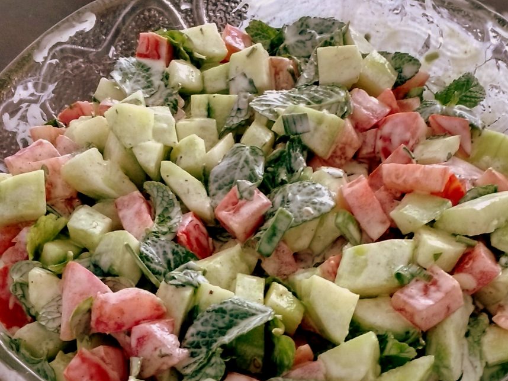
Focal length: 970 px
From where this photo was taken, how far away is the green herb leaf located at (462, 92)?
[A] 427 mm
[B] 229 mm
A
Report the depth value at the diced tomato located at (76, 293).
[A] 154 mm
[B] 338 mm
B
Please verify whether the lens is less than 210 mm from the spot at pixel (414, 274).
[A] Yes
[B] No
B
